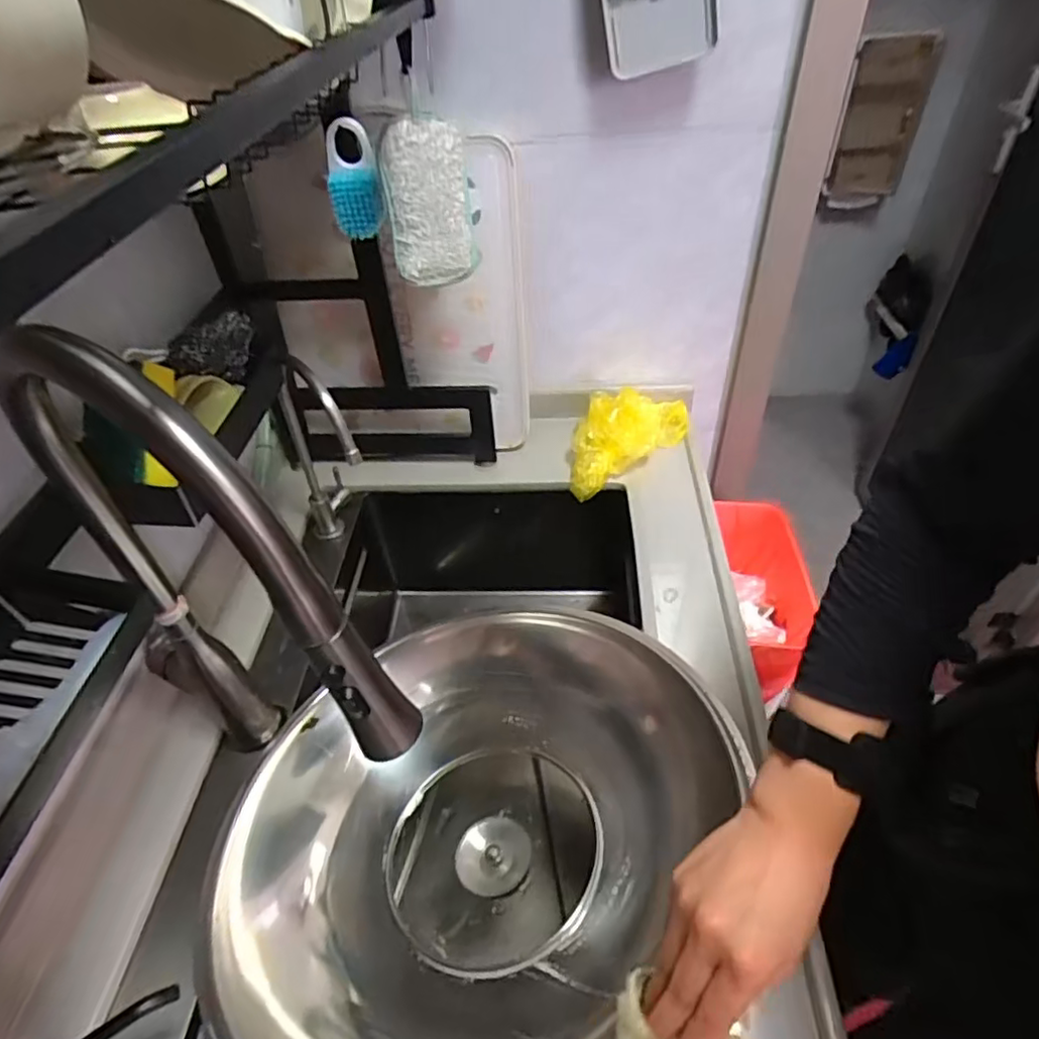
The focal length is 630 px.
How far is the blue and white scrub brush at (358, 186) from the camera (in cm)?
59.2
